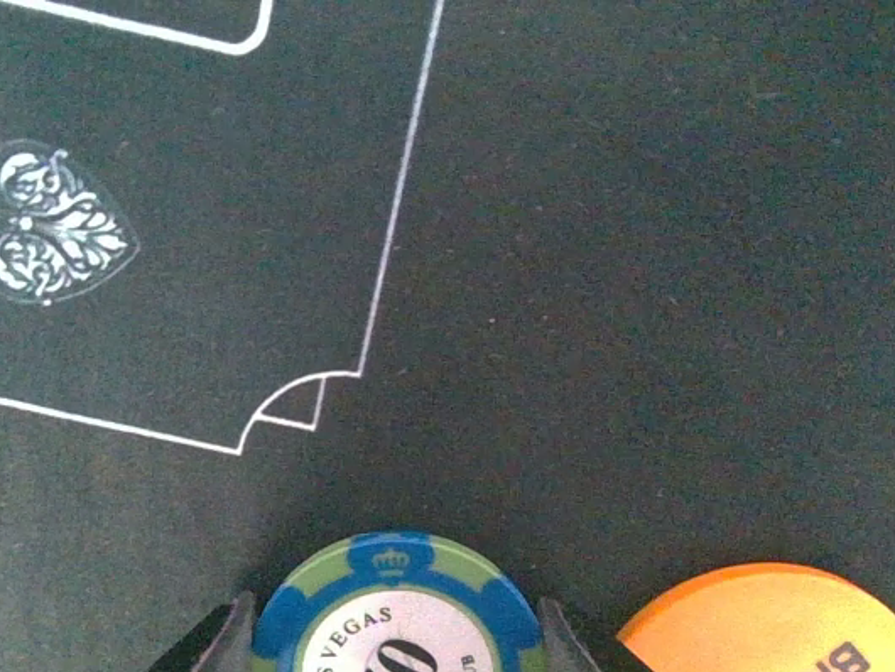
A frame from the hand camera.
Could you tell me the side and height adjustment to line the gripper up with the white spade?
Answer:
Left by 5 cm; up by 5 cm
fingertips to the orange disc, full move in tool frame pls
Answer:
Right by 5 cm; down by 0 cm; back by 0 cm
